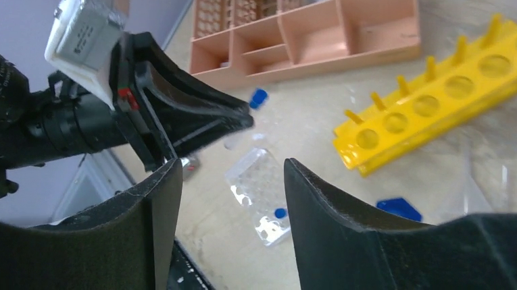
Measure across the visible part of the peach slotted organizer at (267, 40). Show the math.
Real span ≈ 33.9 cm
Opposite edges: (193, 28), (418, 19)
Span in the image = √((418 − 193)² + (28 − 19)²) = 225 px
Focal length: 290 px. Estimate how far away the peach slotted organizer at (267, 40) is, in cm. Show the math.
Distance = focal length × real span / span in the image = 290 × 33.9 / 225 = 43.7 cm
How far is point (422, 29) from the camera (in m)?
0.384
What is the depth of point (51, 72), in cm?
58.8
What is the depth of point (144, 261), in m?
0.088
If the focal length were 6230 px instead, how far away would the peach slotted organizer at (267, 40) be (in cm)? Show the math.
Distance = focal length × real span / span in the image = 6230 × 33.9 / 225 = 938.7 cm
